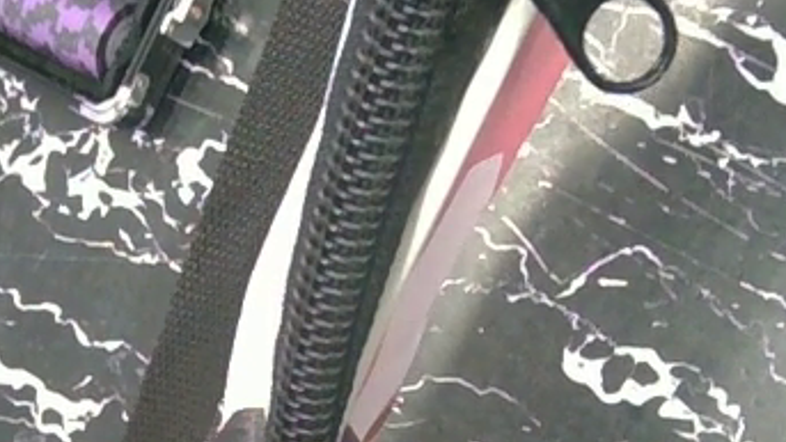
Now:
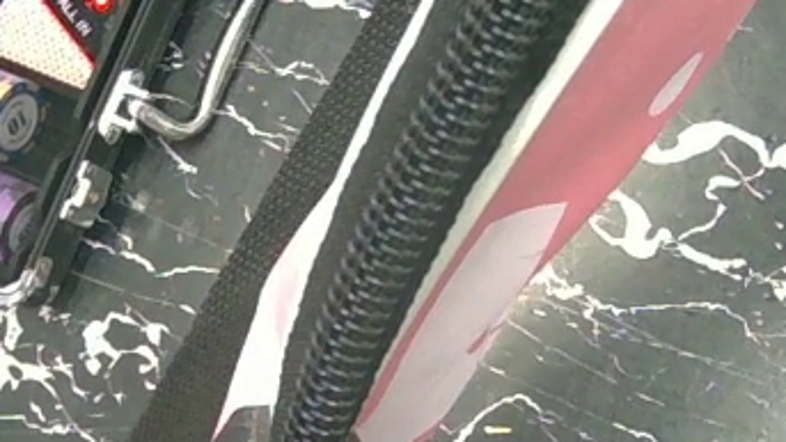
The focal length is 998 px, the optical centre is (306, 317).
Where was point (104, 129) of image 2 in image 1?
out of view
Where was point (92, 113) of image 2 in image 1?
out of view
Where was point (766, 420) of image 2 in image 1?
out of view
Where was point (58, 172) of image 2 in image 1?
out of view
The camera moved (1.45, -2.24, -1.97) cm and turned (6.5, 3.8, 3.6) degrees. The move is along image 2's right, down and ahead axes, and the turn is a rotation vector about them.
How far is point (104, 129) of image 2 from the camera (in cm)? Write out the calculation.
Same point in image 1: out of view, so can't triangulate
Depth by eye ≈ 44.1 cm
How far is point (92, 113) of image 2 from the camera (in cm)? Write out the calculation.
Same point in image 1: out of view, so can't triangulate
Depth by eye ≈ 44.2 cm
